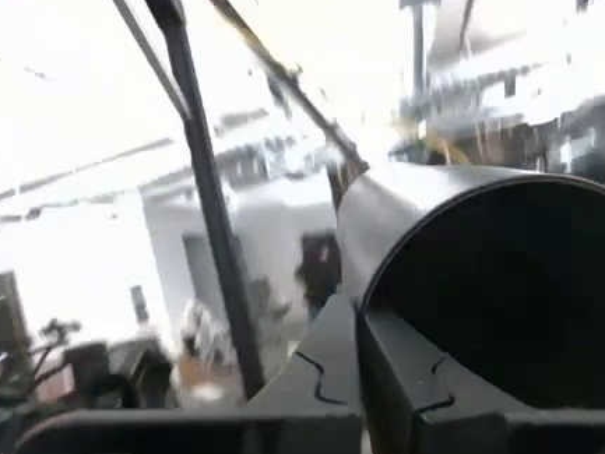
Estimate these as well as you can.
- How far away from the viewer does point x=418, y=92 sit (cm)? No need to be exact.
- ~429 centimeters
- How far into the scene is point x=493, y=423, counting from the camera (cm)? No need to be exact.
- ~4 centimeters
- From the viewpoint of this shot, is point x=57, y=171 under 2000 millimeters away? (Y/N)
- N
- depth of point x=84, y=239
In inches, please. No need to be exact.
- ~154 inches
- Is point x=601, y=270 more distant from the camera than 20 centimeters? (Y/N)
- N
